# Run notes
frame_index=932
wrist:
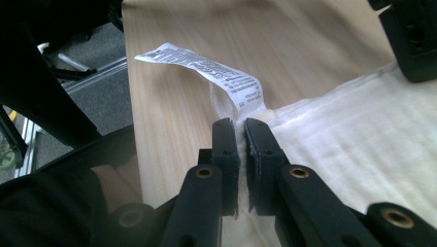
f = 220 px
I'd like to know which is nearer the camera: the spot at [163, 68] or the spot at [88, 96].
That would be the spot at [163, 68].
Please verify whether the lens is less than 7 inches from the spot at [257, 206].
yes
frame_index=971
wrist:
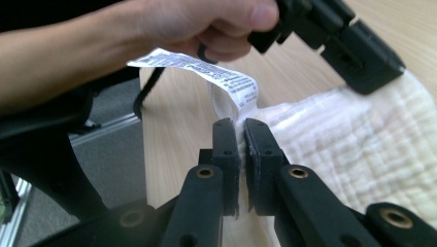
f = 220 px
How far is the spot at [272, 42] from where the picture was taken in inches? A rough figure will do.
It's 6 inches away.
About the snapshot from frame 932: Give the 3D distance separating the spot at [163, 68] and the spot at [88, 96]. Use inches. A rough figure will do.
My estimate is 46 inches.
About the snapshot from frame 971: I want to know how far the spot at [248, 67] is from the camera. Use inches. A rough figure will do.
13 inches.
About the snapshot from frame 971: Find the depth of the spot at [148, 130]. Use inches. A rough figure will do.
Looks like 11 inches.
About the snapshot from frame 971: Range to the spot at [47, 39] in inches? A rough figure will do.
That's 8 inches.
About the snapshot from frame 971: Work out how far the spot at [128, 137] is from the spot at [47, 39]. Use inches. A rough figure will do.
roughly 43 inches
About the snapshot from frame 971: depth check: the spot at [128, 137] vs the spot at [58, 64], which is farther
The spot at [128, 137] is deeper.
